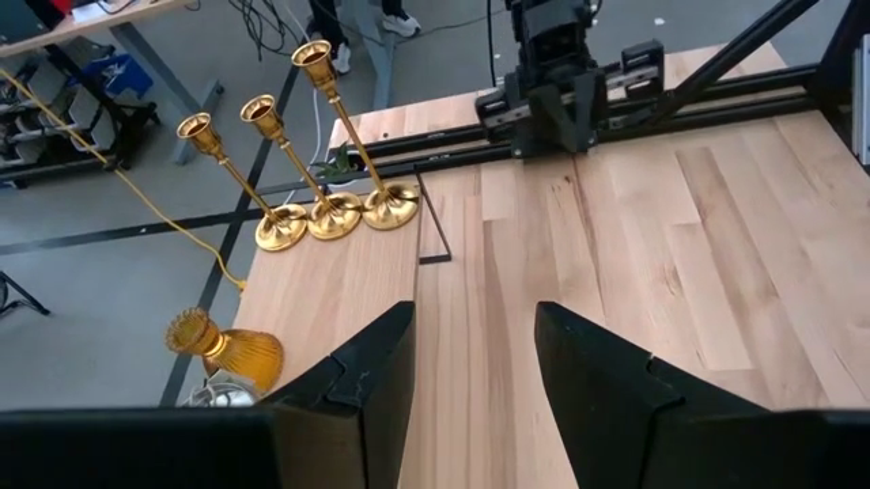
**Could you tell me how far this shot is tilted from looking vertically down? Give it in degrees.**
39 deg

